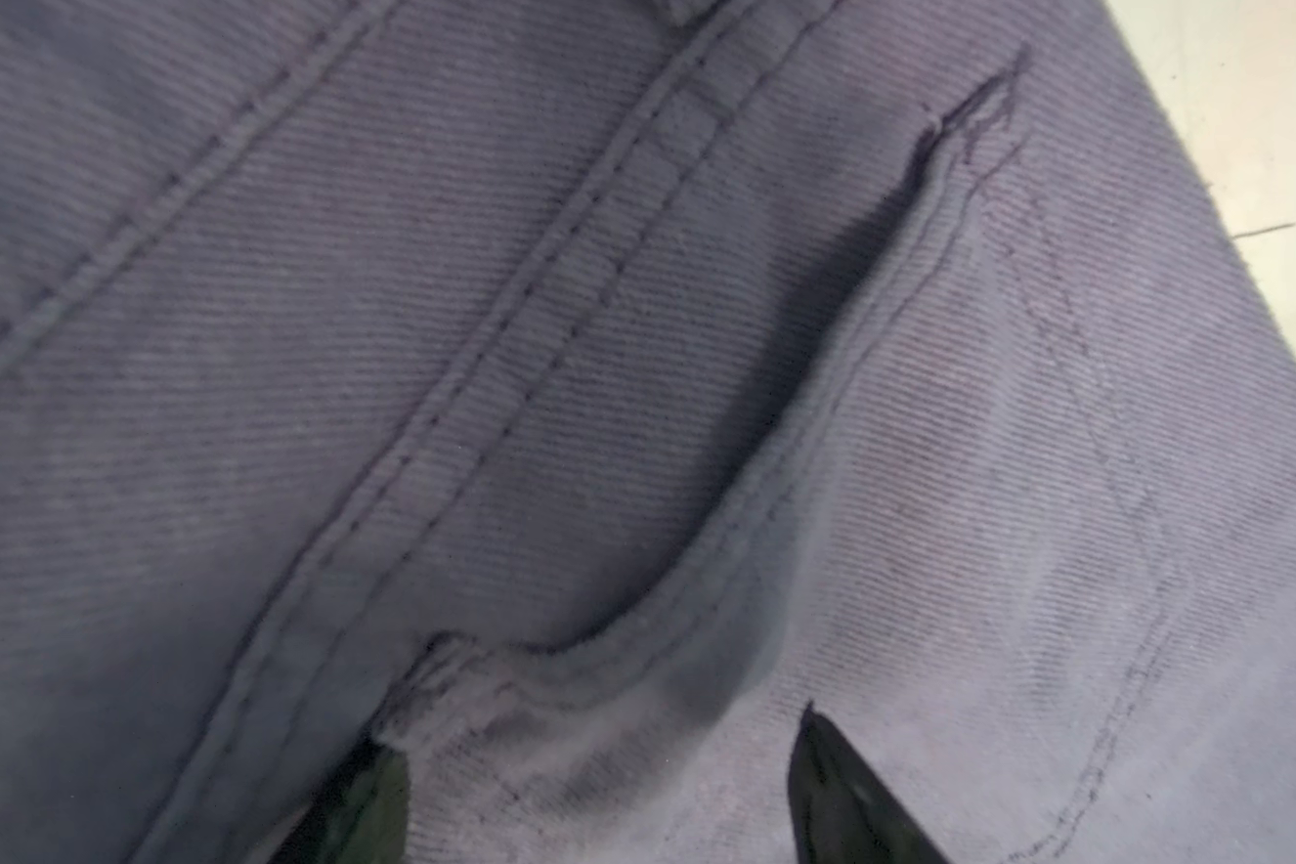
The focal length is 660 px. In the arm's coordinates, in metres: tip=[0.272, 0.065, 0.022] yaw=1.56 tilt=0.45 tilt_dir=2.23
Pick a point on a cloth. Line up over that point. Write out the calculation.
Cloth: at (364, 310)
Where the gripper would land: (600, 693)
Gap right in the image ≈ -0.029 m
Gap up in the image ≈ 0.056 m
Image right, in the arm's axes = (cos(yaw), sin(yaw)) = (cos(1.56), sin(1.56)) = (0.011, 1.000)
Image up, in the arm's axes = (-sin(yaw), cos(yaw)) = (-1.000, 0.011)
Move = gap right × image right + gap up × image up = -0.029 × (0.011, 1.000) + 0.056 × (-1.000, 0.011) = (-0.056, -0.028) m
Target = tip + move = (0.272, 0.065) + (-0.056, -0.028) = (0.216, 0.037) m
Length of the move = √((-0.056)² + (-0.028)²) = 0.063 m
Already lined up (within 0.02 m)? 0.063 ≥ 0.02, so no
